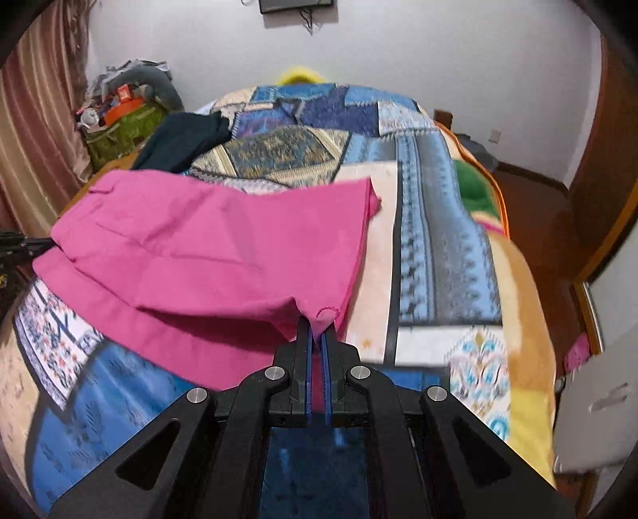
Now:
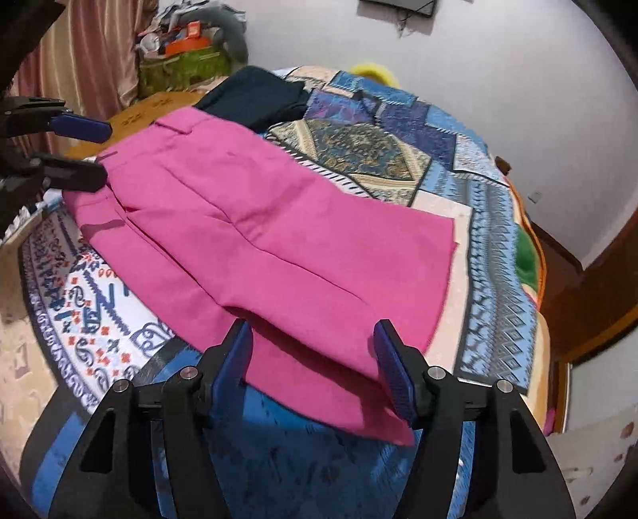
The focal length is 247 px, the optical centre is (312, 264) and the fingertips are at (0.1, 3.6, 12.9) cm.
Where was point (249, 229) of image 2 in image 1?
[154, 246]
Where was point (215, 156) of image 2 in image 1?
[130, 201]
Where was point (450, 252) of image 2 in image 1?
[366, 209]
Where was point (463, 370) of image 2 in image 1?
[401, 320]
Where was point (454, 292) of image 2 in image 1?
[379, 244]
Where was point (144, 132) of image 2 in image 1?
[81, 201]
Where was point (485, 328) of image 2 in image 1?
[421, 268]
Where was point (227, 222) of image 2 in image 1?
[138, 246]
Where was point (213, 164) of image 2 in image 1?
[129, 207]
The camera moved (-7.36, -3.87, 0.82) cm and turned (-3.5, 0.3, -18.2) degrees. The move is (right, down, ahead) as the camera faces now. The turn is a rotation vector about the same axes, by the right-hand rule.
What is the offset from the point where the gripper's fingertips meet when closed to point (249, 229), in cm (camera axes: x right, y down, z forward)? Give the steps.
Match in image 1: (154, 246)
Lens distortion: too large to triangulate
Depth ≈ 15.1 cm
Right of the camera ≈ -4.0 cm
Down from the camera ≈ -2.2 cm
From the fingertips = (right, down, depth) - fingertips = (-4.0, -2.2, 15.1) - (0.1, 3.6, 12.9) = (-4.1, -5.8, 2.2) cm
Is that point where the fingertips would close? no
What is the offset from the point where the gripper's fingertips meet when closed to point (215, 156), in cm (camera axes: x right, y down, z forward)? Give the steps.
Match in image 1: (130, 201)
Lens distortion: too large to triangulate
Depth ≈ 17.4 cm
Right of the camera ≈ -7.8 cm
Down from the camera ≈ -8.8 cm
From the fingertips = (right, down, depth) - fingertips = (-7.8, -8.8, 17.4) - (0.1, 3.6, 12.9) = (-7.9, -12.4, 4.5) cm
Is that point where the fingertips would close? no
